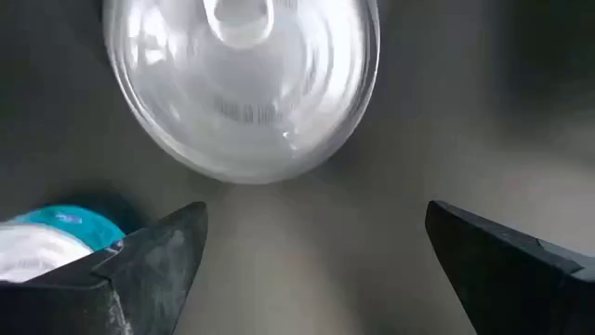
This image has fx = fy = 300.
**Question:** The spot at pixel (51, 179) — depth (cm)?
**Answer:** 16.2 cm.

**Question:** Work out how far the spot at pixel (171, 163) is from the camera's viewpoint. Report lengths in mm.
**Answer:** 167 mm.

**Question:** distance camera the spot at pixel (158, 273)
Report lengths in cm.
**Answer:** 7.4 cm.

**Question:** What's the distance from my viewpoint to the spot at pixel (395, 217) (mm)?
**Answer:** 188 mm.

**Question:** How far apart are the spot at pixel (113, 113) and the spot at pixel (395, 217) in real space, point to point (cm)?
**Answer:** 17.2 cm.

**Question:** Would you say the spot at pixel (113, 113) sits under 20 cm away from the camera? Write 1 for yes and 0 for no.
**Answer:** 1

